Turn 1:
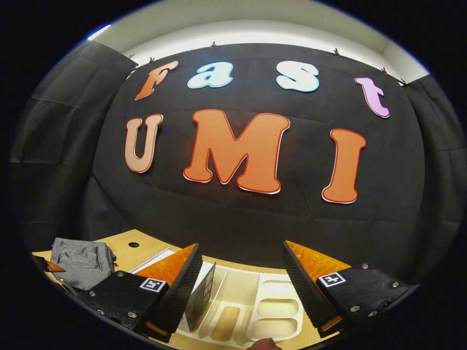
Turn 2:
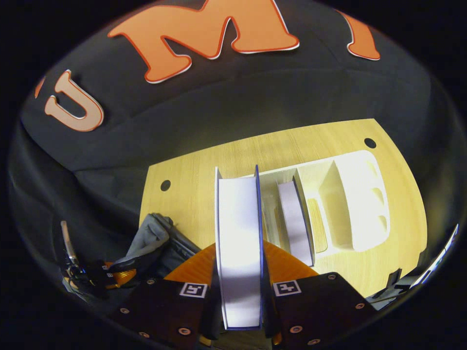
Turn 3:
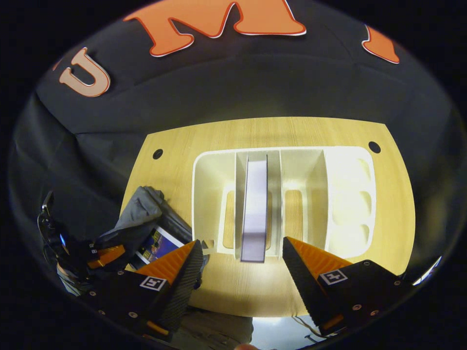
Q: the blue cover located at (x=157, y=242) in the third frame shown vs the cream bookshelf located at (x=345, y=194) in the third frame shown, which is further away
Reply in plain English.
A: The blue cover sits farther back.
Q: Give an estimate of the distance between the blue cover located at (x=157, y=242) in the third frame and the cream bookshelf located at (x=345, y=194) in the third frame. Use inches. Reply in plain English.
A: Straight line: 19.8 inches.
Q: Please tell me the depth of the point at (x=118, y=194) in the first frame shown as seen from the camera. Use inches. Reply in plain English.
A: Approximately 27.7 inches.
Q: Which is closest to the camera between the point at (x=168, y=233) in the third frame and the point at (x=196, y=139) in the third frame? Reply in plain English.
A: The point at (x=168, y=233) in the third frame is the nearer one.
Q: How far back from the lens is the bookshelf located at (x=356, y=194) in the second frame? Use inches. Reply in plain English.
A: 9.2 inches.
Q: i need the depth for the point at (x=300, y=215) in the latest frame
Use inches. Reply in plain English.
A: About 14.2 inches from the camera.
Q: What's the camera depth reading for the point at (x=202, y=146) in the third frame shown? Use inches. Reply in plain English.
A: It's 22.0 inches away.
